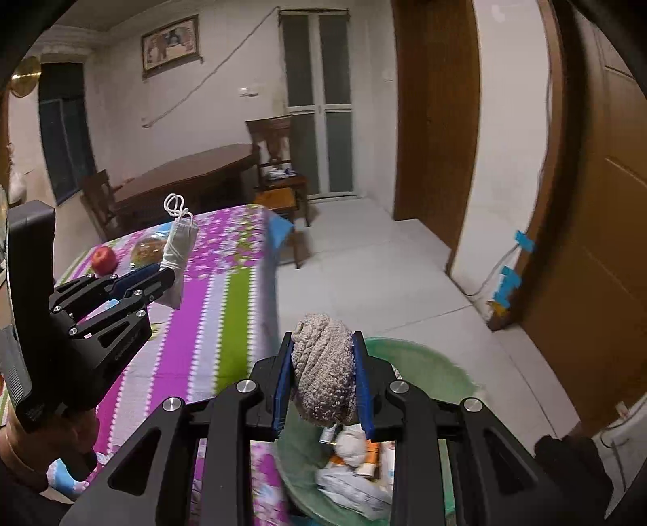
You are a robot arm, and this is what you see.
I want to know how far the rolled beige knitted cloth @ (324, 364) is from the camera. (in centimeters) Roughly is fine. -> 10 centimeters
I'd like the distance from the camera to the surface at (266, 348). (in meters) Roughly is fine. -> 0.31 meters
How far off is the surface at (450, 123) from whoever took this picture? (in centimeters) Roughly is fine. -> 137 centimeters
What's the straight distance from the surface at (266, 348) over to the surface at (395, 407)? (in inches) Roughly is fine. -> 11 inches
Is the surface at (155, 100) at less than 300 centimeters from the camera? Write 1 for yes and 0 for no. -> 1
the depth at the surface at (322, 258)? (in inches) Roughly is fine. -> 70 inches
